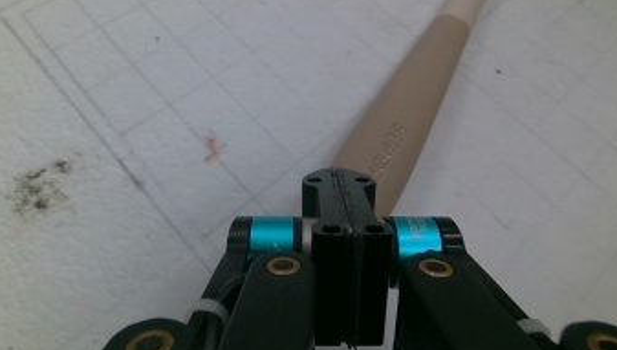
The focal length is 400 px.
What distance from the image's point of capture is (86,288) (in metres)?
0.117

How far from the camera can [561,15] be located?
18.6 cm

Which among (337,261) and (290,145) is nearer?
(337,261)

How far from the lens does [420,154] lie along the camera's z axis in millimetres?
147

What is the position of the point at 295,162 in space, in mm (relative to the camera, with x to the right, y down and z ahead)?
(-5, -4, 141)

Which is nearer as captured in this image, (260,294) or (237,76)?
(260,294)

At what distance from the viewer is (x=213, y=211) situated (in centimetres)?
13.0

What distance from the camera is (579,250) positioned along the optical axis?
13.9 centimetres

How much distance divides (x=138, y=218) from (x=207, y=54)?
70 millimetres

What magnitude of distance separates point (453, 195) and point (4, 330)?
0.482 feet

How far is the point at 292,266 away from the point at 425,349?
0.083 feet

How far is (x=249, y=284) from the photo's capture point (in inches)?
2.51

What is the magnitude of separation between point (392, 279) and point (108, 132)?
11.2 centimetres

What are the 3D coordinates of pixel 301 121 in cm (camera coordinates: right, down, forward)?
(-0.3, -2.0, 14.8)

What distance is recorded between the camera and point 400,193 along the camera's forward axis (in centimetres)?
12.6

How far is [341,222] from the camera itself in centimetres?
7.8

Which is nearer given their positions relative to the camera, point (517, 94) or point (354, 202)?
point (354, 202)
